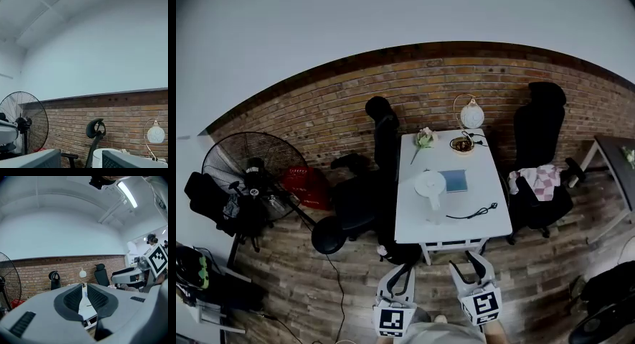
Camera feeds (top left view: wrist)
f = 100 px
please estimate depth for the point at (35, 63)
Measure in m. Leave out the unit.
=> 2.101
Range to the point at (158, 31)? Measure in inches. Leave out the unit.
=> 34.3
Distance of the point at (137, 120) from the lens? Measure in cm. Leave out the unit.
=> 84.8
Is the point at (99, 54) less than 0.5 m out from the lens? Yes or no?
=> No
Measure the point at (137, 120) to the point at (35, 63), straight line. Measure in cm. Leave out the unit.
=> 225.0
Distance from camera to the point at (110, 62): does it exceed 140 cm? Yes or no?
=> No
